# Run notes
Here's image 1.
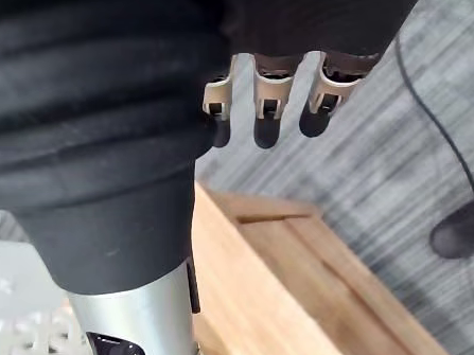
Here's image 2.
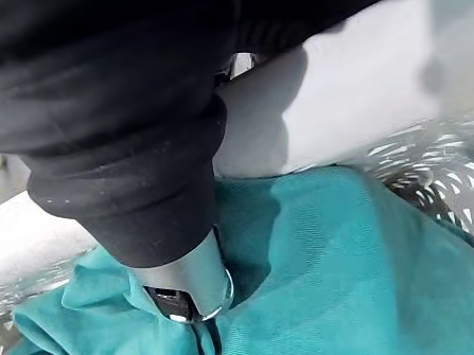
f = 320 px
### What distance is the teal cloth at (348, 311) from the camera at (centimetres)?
8.8 centimetres

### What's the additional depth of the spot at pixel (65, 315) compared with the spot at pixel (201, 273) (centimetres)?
5.2 centimetres

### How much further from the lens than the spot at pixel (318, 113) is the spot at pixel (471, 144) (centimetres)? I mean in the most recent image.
2.4 centimetres

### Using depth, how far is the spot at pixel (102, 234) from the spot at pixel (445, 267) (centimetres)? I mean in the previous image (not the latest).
57.1 centimetres

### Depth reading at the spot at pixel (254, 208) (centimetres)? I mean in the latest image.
8.6 centimetres

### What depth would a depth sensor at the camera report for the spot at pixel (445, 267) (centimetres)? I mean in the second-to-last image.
49.6 centimetres

